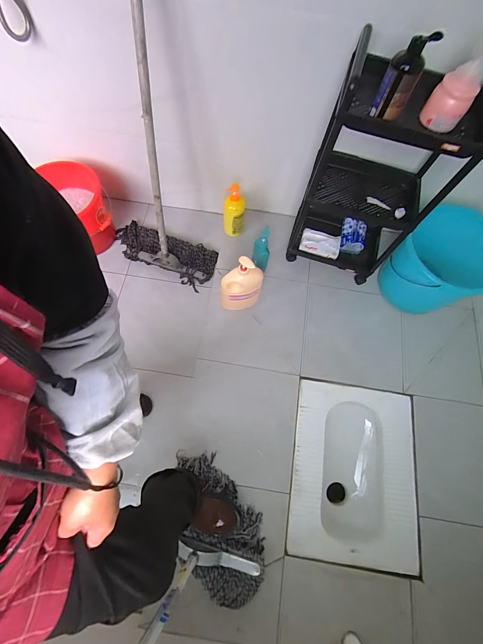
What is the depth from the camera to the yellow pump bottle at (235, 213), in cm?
120.9
